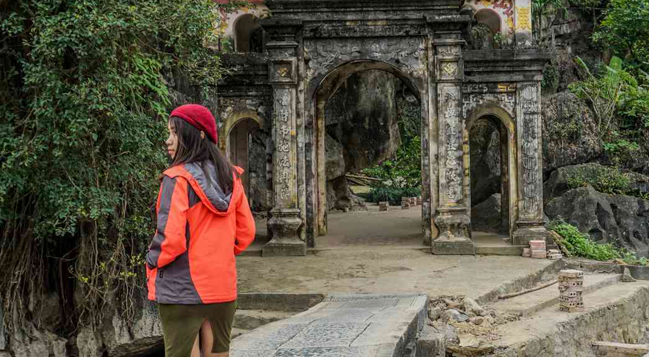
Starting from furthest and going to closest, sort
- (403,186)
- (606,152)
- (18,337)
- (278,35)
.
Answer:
1. (403,186)
2. (606,152)
3. (278,35)
4. (18,337)

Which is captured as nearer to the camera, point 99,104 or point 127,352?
point 99,104

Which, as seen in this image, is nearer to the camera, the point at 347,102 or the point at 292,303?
the point at 292,303

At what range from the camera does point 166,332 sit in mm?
3576

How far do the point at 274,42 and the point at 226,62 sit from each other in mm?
1063

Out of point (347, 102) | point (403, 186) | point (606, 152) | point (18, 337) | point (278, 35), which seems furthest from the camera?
point (403, 186)

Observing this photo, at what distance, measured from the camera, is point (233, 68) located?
13274mm

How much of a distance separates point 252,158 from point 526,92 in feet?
31.4

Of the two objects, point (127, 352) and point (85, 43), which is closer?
point (85, 43)

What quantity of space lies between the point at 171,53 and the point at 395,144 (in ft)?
46.0

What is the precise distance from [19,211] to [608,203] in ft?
33.1

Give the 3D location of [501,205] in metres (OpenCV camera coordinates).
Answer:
(3.47, 0.53, 14.97)

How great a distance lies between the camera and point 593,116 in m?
15.4

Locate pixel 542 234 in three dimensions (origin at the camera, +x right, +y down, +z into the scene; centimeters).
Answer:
(364, 94, 1270)

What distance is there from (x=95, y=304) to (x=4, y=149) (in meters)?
2.07

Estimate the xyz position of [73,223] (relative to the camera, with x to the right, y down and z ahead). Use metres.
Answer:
(-2.29, 0.41, 7.33)

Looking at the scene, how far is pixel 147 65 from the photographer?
26.0 ft

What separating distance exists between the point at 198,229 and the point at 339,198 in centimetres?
1805

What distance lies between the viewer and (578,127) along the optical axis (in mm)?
15055

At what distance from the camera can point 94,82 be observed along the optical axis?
293 inches

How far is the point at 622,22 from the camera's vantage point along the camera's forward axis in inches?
846

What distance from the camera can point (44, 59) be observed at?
7384mm

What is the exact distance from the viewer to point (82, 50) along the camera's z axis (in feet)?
23.8
